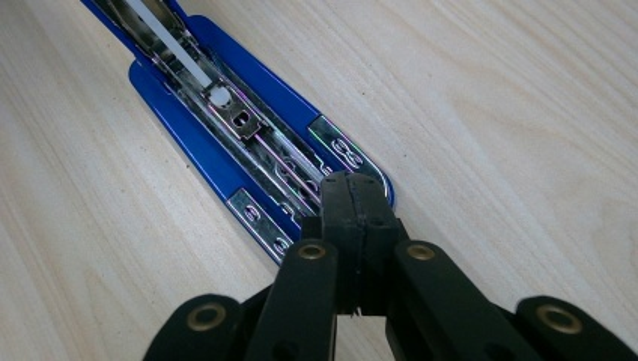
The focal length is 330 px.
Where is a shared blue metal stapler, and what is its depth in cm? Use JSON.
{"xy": [262, 146], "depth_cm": 13.6}
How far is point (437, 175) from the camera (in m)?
0.142
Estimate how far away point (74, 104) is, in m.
0.162
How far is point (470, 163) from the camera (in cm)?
14.2
